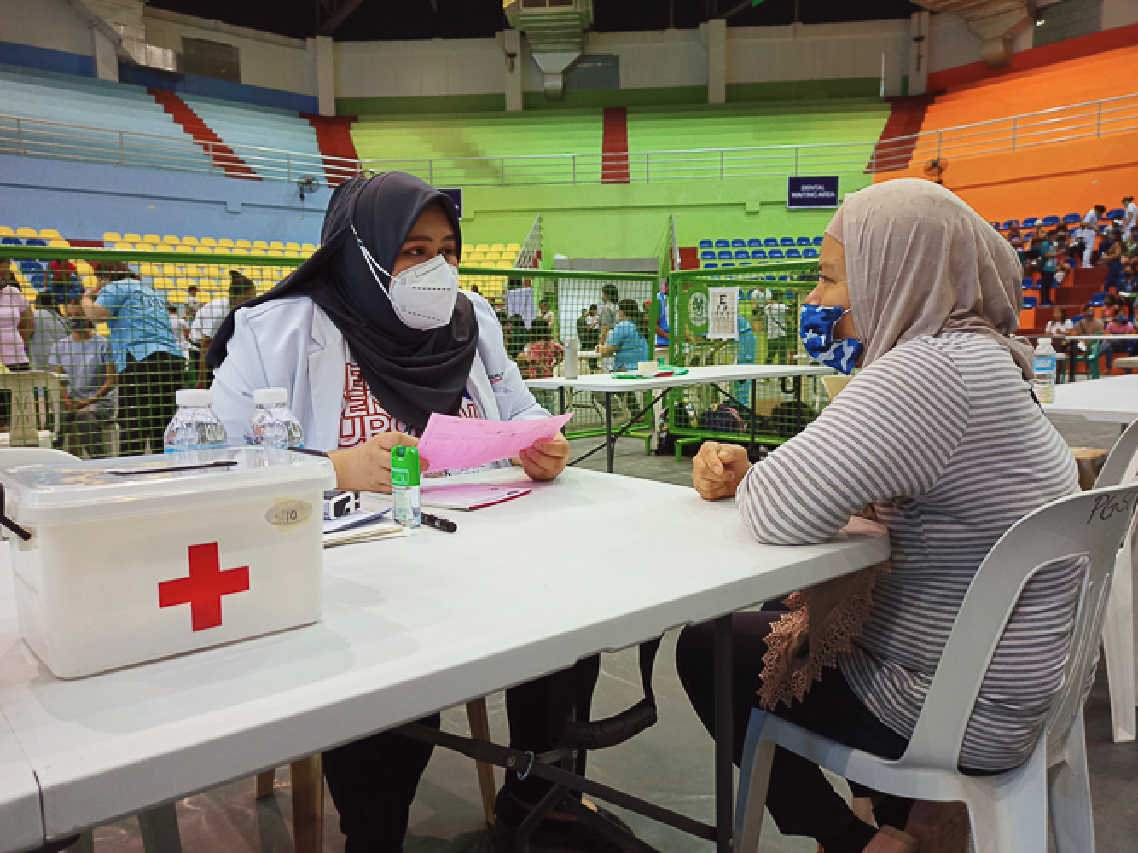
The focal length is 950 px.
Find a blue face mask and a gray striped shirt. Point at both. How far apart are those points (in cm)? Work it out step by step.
Blue face mask: pixel (824, 338), depth ≈ 147.3 cm
Gray striped shirt: pixel (939, 524), depth ≈ 126.3 cm
Offset in the image plane ≈ 28.2 cm
Depth offset = 147.3 - 126.3 = 21.0 cm
Distance = √(offset in the image plane² + depth offset²) = √(28.2² + 21.0²) = 35.2 cm
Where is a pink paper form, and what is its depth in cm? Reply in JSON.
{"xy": [481, 439], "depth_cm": 148.4}
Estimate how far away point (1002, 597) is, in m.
1.166
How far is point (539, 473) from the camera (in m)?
1.683
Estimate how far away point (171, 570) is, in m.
0.894
